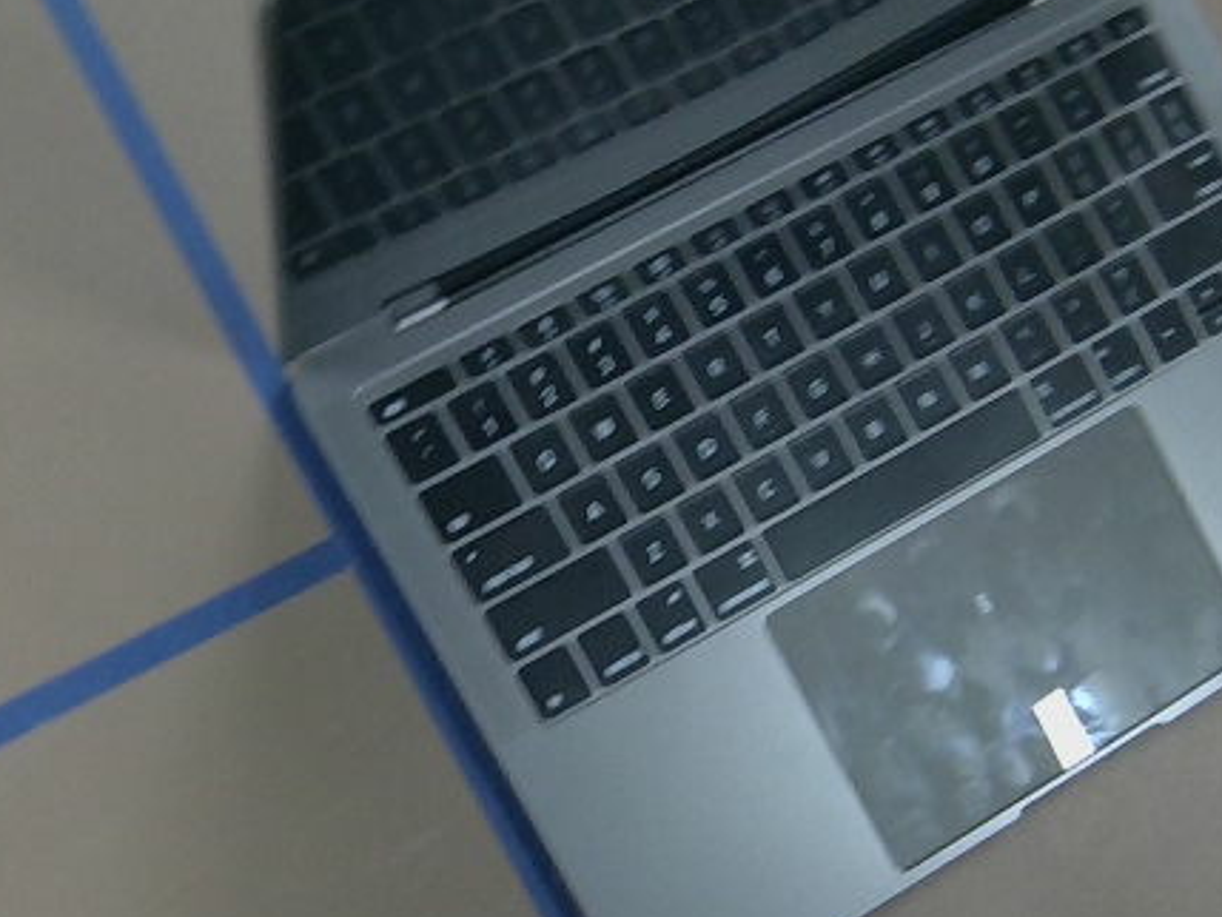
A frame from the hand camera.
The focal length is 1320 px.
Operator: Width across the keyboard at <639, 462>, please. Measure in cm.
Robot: 10.1 centimetres or so.
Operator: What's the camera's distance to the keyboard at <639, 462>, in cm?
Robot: It's about 37.0 centimetres away.
